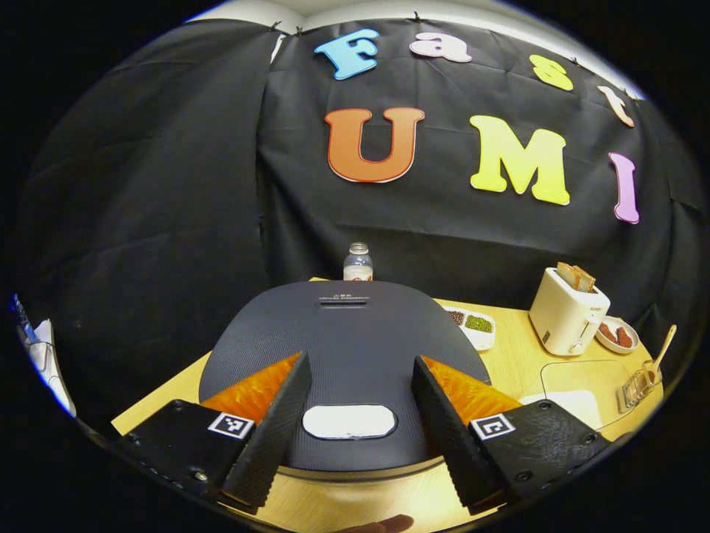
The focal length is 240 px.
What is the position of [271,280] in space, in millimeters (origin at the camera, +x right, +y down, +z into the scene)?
(-343, 63, 916)

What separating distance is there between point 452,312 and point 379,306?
0.39 meters

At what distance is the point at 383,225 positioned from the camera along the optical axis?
2.341 ft

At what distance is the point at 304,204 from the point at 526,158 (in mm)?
763

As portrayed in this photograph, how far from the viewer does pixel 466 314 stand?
0.52 meters

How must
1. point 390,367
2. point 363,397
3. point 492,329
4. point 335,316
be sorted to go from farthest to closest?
point 492,329, point 335,316, point 390,367, point 363,397

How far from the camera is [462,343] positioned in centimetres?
16.6

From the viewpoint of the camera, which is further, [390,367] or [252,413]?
[390,367]

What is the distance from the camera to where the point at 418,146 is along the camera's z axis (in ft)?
2.02

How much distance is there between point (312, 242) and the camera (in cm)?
81.4

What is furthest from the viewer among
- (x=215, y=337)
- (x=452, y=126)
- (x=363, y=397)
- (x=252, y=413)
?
(x=215, y=337)

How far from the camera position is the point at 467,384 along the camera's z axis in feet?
0.32

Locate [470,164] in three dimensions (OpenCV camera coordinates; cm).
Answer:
(33.9, -35.0, 58.3)

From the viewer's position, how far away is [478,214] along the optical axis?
0.62 m

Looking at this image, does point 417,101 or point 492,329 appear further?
point 417,101

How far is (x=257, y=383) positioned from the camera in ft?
0.34

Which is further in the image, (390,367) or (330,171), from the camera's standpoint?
(330,171)

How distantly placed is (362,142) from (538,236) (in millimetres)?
656

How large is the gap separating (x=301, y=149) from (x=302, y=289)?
698mm

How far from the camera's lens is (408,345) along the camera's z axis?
0.546ft

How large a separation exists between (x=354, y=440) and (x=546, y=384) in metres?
0.41

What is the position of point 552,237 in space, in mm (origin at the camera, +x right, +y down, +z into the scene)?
(623, -108, 544)

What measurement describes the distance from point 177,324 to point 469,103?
4.178 ft
